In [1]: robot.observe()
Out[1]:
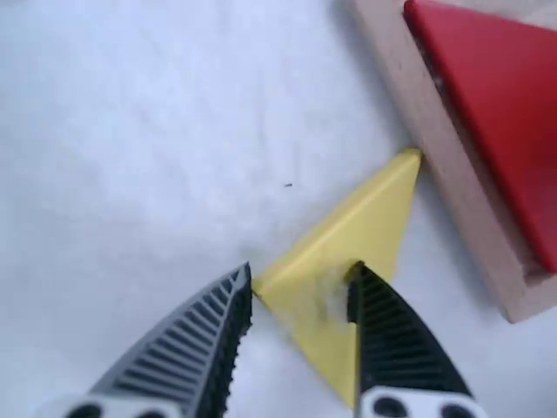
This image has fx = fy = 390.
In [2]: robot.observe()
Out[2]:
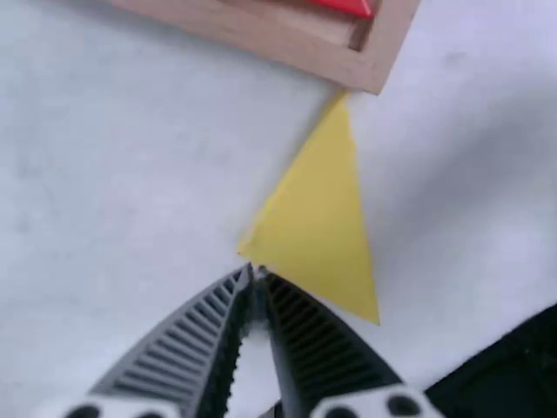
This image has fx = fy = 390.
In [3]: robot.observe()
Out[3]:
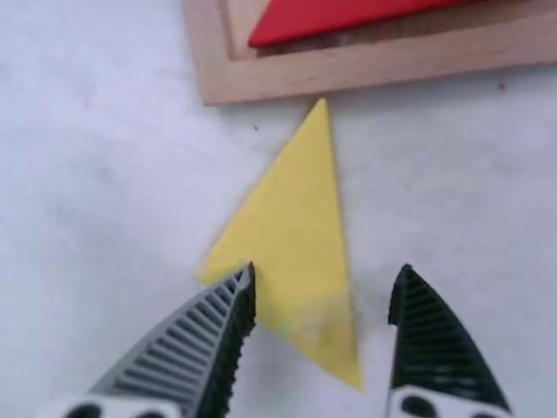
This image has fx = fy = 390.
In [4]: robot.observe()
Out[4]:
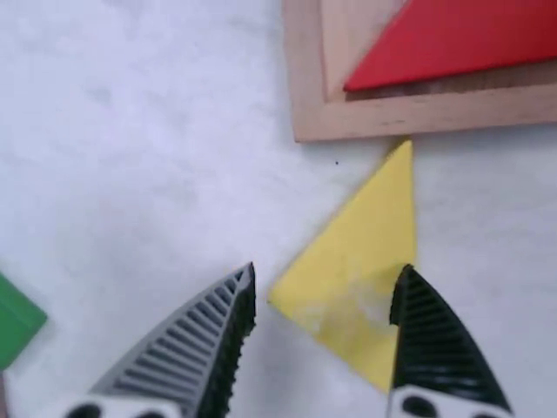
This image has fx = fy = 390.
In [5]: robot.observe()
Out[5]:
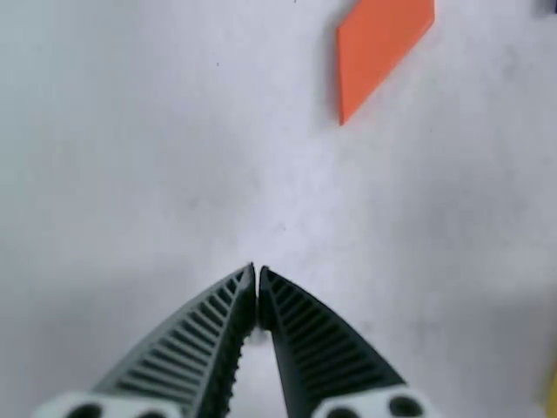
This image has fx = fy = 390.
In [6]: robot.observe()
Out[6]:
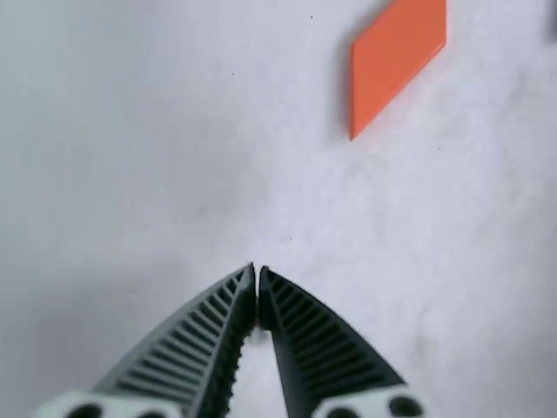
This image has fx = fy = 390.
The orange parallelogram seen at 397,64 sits 14.2 cm from the camera.
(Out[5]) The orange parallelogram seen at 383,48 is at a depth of 13.9 cm.
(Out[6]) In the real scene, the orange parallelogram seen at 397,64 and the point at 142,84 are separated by 9.9 cm, point to point.
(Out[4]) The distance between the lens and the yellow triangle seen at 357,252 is 13.5 cm.
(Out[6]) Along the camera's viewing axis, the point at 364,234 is 15.5 cm out.
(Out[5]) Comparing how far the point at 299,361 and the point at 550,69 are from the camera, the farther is the point at 550,69.
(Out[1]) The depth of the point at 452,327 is 15.6 cm.
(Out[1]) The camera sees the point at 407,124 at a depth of 13.9 cm.
